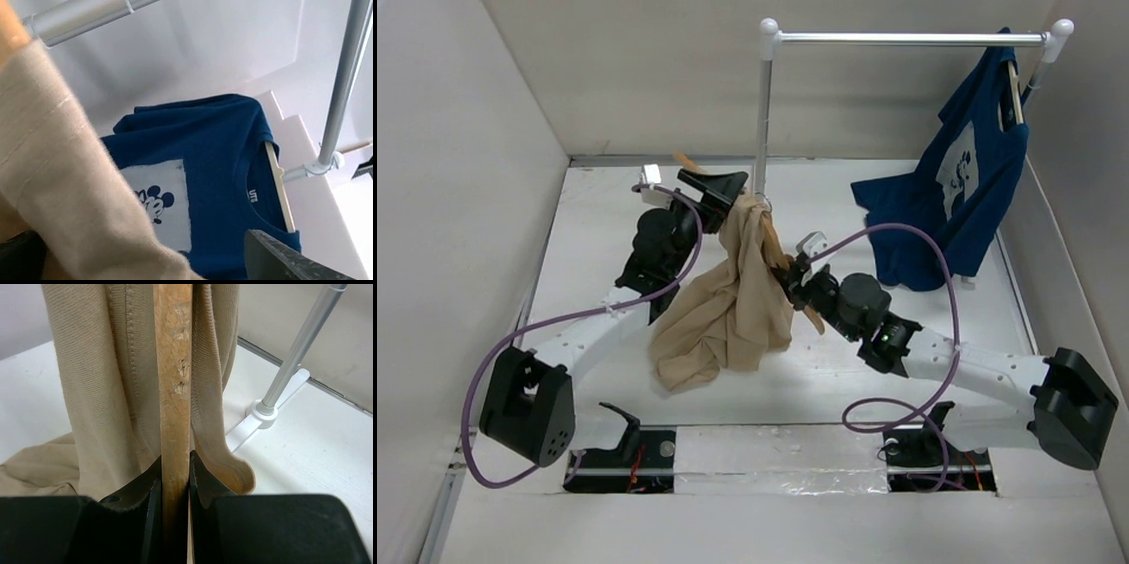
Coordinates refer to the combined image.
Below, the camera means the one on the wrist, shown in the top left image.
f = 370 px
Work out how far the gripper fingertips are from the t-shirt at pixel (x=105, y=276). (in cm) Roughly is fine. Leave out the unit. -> 5
